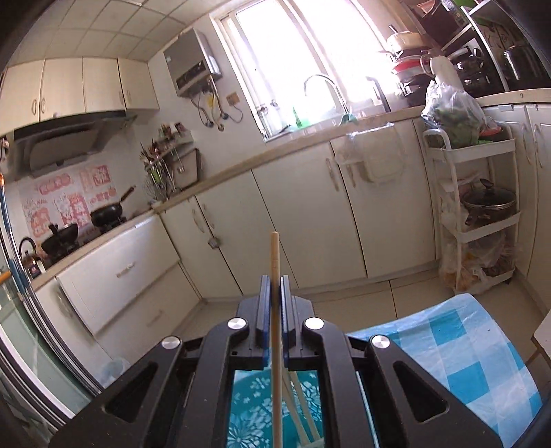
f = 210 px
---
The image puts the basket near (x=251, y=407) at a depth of 14.2cm.
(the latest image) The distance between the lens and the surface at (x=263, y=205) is 96.7cm.
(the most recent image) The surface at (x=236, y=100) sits 129.6cm from the camera.
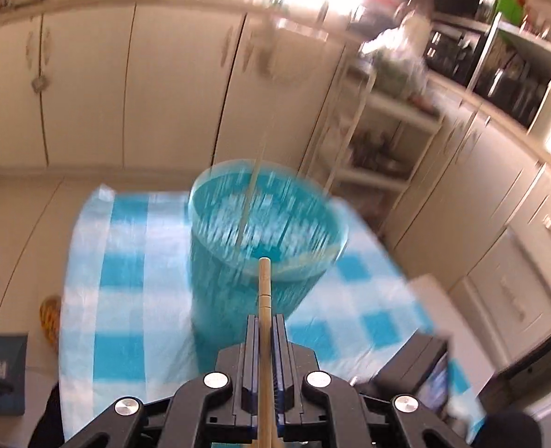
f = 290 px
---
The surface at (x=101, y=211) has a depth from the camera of 36.4cm.
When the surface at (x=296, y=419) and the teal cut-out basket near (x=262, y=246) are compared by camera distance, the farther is the teal cut-out basket near (x=262, y=246).
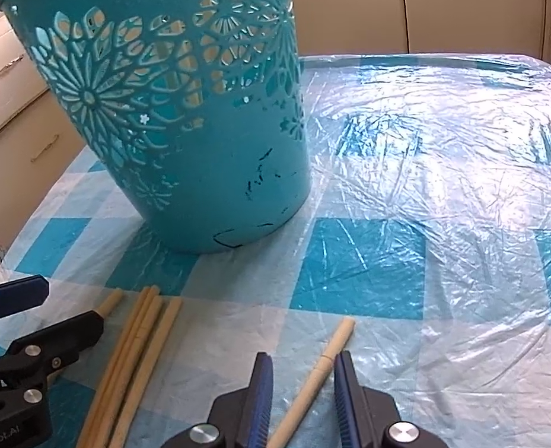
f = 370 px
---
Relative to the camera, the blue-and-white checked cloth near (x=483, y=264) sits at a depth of 13.7cm.
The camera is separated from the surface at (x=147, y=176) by 14.7cm.
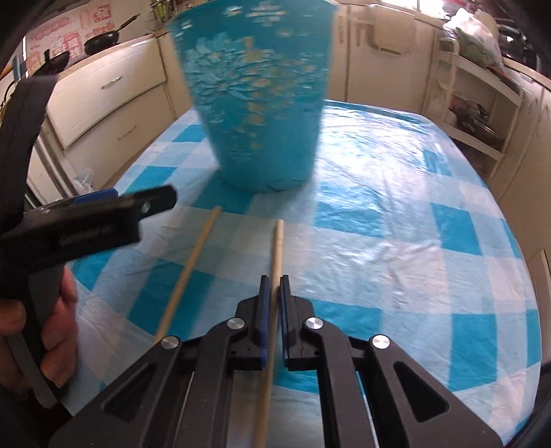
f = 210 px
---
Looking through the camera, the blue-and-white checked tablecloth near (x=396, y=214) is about 15.8cm away.
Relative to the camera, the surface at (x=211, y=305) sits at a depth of 12.2cm.
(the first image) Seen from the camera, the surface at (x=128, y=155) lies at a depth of 151.3cm.
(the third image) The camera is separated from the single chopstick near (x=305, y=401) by 11.5cm.
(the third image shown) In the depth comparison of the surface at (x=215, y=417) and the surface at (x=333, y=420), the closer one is the surface at (x=215, y=417).
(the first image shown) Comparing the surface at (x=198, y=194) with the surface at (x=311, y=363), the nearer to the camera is the surface at (x=311, y=363).
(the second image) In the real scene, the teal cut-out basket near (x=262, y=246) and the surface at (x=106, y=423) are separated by 26.6cm, point to point.
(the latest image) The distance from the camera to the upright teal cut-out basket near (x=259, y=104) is 11.4cm.
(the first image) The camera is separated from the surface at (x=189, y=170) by 149.9cm.
